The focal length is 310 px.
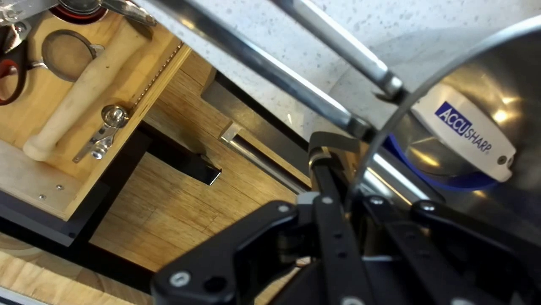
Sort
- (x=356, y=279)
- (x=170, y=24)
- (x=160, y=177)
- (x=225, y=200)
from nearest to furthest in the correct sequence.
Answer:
(x=356, y=279), (x=170, y=24), (x=160, y=177), (x=225, y=200)

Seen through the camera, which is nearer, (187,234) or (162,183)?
(162,183)

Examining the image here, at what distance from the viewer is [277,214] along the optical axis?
115 millimetres

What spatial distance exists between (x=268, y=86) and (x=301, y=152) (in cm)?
8.9

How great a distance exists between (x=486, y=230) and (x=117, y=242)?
152.5cm

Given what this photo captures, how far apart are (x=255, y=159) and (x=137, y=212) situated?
3.805 ft

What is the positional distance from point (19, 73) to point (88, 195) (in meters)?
0.22

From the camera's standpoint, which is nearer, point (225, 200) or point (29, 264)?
point (29, 264)

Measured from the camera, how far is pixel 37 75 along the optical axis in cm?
48.7

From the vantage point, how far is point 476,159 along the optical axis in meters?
0.21

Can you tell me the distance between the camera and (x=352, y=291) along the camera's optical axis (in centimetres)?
7.2

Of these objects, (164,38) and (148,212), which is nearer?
(164,38)

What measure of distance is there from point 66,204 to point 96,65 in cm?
23.8

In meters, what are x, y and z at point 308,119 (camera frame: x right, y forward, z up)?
(0.026, 0.230, 0.026)

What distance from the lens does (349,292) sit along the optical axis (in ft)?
0.23

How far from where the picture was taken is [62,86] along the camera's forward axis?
498 millimetres

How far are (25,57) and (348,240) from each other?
0.57 meters

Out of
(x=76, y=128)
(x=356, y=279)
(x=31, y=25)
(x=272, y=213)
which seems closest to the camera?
(x=356, y=279)

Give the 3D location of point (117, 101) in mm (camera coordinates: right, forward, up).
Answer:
(-256, 511, 86)

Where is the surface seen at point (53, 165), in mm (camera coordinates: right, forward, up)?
(-390, 551, -21)

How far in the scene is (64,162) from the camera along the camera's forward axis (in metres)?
0.55

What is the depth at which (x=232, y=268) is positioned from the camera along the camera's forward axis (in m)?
0.09

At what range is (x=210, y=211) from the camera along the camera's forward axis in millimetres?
1361
